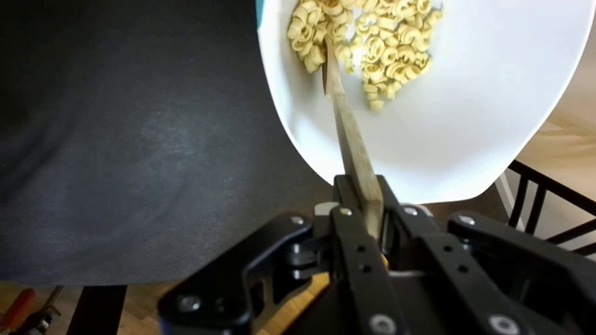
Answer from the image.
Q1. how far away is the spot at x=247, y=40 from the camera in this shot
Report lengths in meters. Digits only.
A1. 0.394

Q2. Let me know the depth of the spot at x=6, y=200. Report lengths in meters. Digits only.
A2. 0.399

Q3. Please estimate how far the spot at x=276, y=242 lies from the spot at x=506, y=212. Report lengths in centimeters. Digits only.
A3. 208.5

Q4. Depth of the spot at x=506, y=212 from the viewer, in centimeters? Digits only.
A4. 185.3

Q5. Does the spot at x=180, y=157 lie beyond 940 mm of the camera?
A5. No.

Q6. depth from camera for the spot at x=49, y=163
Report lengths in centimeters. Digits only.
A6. 39.3

